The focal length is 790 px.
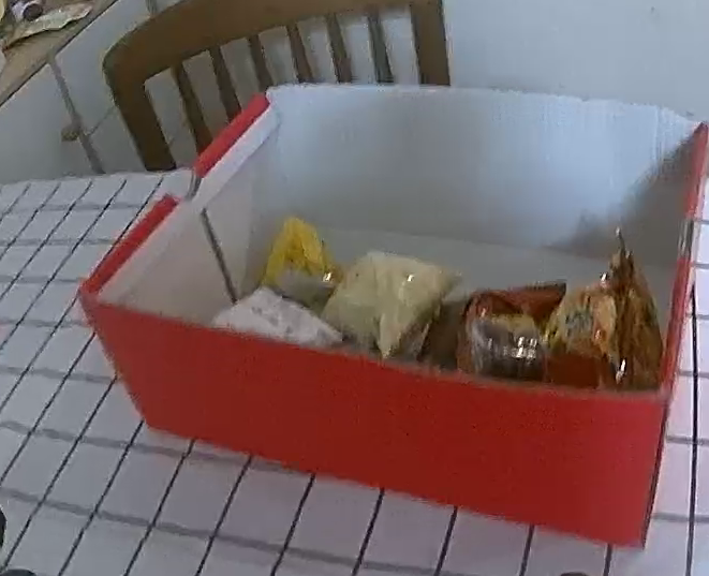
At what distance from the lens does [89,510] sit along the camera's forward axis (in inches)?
15.93

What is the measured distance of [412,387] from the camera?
1.007ft

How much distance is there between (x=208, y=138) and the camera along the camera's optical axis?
1.07 metres

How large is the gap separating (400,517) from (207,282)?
0.19 meters

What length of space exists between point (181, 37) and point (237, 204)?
0.57 metres

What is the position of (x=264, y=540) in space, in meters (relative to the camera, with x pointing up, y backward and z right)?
(-0.122, -0.373, -0.043)

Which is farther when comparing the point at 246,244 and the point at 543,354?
the point at 246,244

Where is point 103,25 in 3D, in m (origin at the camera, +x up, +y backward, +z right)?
(0.390, -1.078, -0.354)

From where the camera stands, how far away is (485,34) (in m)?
1.17

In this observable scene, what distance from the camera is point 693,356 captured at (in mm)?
414

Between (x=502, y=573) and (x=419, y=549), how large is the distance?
0.04m

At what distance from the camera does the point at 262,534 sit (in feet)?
1.23

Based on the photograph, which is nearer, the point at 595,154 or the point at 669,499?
the point at 669,499

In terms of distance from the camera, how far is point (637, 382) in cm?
32.2

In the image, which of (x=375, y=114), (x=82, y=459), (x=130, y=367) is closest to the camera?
(x=130, y=367)

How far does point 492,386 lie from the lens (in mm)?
285

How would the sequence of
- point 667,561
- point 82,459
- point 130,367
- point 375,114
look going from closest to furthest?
point 667,561 → point 130,367 → point 82,459 → point 375,114

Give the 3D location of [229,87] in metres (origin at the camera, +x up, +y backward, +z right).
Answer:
(0.274, -1.050, -0.165)

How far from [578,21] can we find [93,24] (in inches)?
27.55

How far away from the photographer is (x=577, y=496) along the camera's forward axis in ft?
1.04

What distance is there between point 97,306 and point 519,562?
0.23 meters

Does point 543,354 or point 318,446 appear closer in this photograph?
point 543,354

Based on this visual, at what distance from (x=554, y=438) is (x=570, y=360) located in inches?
2.41
